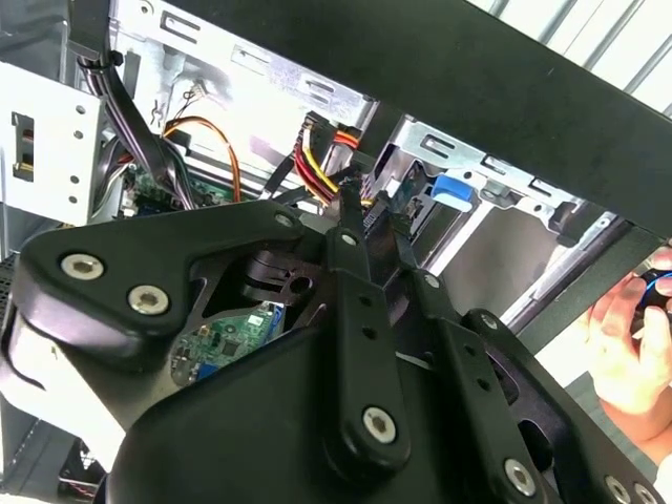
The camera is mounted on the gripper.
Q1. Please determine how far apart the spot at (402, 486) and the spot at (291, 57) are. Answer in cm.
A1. about 11.7 cm

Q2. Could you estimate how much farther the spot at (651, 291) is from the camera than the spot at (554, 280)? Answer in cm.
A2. about 17.8 cm

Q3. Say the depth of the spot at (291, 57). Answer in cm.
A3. about 12.7 cm

